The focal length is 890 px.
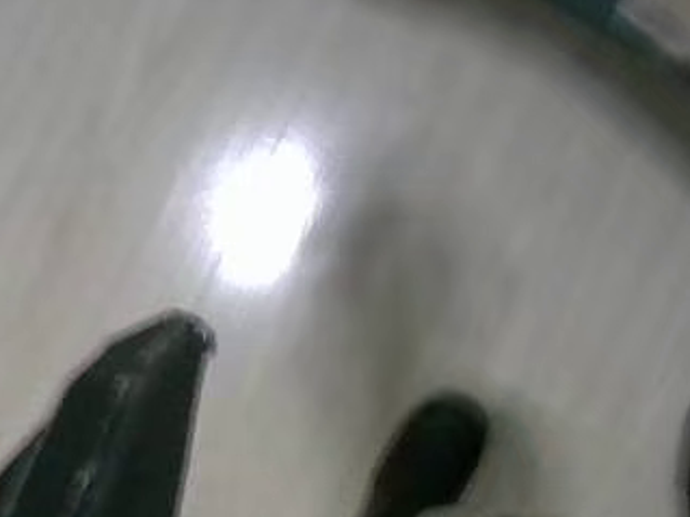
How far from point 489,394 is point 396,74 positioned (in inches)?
10.85

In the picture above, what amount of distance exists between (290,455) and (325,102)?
0.289 meters

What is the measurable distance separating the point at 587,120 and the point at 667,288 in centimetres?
15.9

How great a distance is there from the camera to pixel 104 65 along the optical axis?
2.342 ft

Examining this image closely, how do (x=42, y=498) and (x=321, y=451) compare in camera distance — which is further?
(x=321, y=451)

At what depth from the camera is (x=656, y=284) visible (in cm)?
72.4

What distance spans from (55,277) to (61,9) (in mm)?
213

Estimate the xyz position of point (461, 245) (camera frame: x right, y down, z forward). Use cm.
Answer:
(9.7, -1.1, 72.1)

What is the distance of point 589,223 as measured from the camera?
0.721 metres

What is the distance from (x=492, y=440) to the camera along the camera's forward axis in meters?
0.726

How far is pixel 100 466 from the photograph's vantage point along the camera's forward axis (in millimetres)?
81

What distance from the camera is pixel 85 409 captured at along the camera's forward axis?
3.38 inches

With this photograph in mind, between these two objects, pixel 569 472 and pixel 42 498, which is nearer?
pixel 42 498

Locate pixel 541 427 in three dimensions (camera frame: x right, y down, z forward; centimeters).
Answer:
(16.5, 14.2, 72.5)

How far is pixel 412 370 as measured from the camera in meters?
0.722

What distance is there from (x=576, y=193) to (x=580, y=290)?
3.22 inches

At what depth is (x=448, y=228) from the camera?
0.721 meters

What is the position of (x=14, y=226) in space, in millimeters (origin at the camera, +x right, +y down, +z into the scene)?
(-262, -26, 717)

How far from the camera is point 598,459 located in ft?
2.388

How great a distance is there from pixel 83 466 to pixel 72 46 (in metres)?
0.688
